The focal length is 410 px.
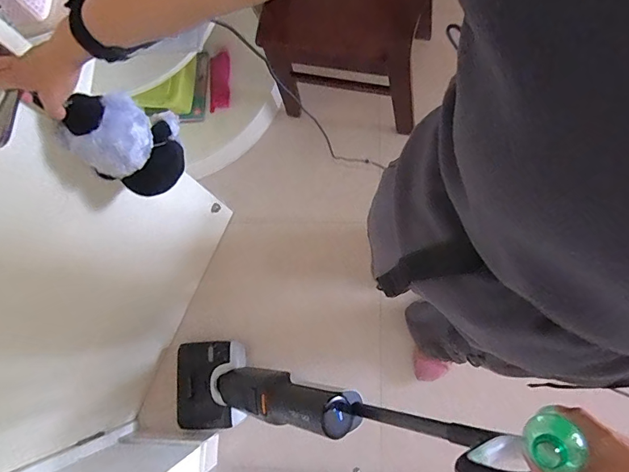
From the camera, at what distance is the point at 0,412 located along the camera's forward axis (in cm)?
79.4

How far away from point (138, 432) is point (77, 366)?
0.502m

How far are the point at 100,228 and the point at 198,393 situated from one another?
0.670 metres

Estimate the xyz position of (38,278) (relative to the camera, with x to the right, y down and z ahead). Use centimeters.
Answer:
(-52.1, 8.1, 78.4)

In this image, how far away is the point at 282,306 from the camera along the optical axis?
54.94 inches

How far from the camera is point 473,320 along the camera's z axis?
39.5cm

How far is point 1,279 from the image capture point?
2.336 ft

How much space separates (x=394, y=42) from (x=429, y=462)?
1.187 meters

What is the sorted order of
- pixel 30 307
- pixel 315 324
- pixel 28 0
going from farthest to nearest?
pixel 315 324 → pixel 30 307 → pixel 28 0

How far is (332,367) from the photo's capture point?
4.449 ft

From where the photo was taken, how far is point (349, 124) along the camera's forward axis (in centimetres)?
143.4

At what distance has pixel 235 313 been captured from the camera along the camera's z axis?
4.472 ft

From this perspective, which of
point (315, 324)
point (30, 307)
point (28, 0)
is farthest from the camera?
point (315, 324)

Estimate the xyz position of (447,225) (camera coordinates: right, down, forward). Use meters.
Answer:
(0.121, -0.010, 0.379)

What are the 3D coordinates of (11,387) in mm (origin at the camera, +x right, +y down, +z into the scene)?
(-588, 295, 805)

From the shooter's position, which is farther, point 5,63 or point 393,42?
point 393,42

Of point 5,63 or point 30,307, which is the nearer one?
point 5,63

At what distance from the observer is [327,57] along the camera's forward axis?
44.88 inches

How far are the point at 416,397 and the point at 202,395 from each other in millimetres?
672

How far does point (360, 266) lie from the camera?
1395 millimetres

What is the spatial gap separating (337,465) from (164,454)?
513 millimetres

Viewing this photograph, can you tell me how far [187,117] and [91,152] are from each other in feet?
2.627

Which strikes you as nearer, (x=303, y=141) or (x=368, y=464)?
(x=368, y=464)
